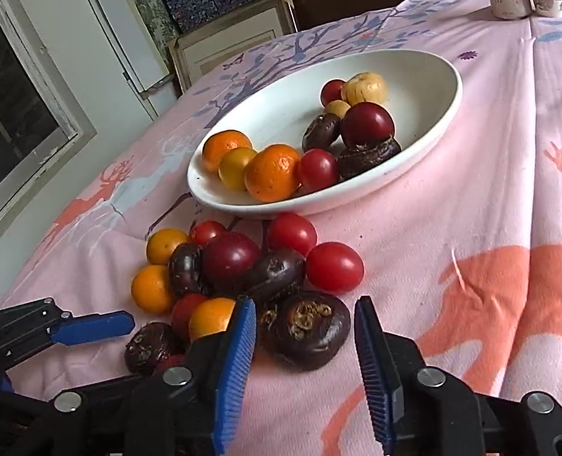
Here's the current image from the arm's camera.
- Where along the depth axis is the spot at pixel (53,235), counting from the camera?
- 46.8cm
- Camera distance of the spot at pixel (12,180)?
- 116.0cm
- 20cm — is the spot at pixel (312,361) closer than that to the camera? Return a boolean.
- true
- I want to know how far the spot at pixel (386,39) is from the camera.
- 50.4cm
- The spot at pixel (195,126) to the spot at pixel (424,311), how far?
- 47.1cm
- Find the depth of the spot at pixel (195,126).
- 54.7cm
